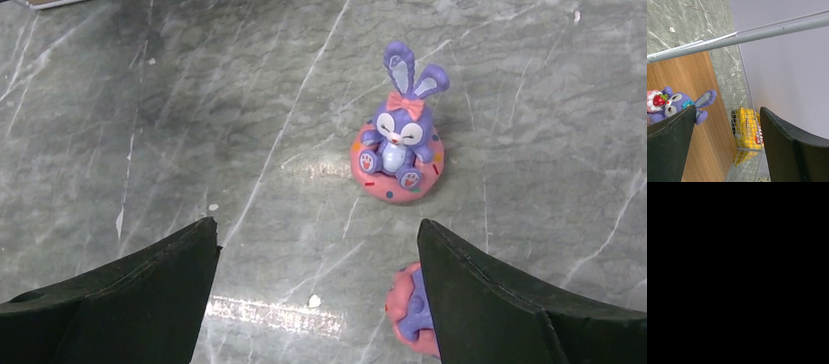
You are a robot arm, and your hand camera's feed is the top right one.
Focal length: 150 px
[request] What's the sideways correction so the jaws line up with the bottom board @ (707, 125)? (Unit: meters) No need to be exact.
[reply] left 0.04 meters
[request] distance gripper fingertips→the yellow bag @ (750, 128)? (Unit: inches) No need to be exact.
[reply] approx. 12 inches
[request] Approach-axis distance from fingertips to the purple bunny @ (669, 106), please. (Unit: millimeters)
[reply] approx. 7 millimeters
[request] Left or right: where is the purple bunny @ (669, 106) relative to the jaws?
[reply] left
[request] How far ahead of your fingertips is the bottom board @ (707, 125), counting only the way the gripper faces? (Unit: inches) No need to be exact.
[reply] approx. 2 inches
